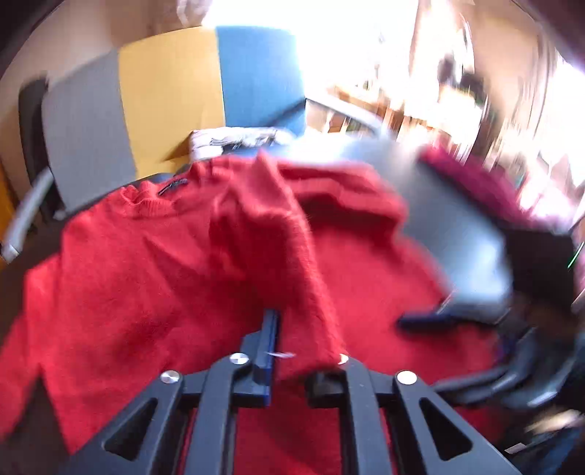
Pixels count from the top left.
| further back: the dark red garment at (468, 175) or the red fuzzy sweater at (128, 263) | The dark red garment |
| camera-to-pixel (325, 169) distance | 27.2 cm |
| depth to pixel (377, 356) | 15.5 cm |
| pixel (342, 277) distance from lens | 20.2 cm |
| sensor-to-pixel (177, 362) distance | 14.1 cm |
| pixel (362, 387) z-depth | 6.4 cm |
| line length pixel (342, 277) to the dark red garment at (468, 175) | 43.8 cm |
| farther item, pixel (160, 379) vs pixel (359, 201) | Pixel (359, 201) |
